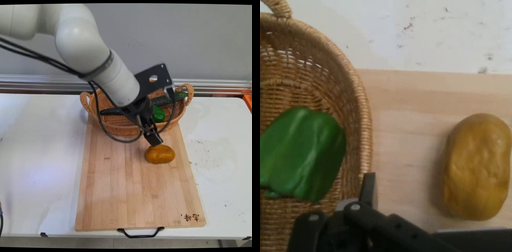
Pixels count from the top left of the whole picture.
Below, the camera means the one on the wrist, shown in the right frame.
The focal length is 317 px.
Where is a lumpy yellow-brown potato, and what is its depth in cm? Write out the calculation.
Pixel: (476, 167)
Edges: (471, 220), (476, 114)
Span in the image = √((476 − 471)² + (220 − 114)²) = 106 px
True span ≈ 9.4 cm
Distance = focal length × true span ÷ span in the image = 317 × 9.4 ÷ 106 = 28.1 cm
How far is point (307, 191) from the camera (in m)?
0.274
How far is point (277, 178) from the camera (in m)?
0.267
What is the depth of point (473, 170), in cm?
26.3
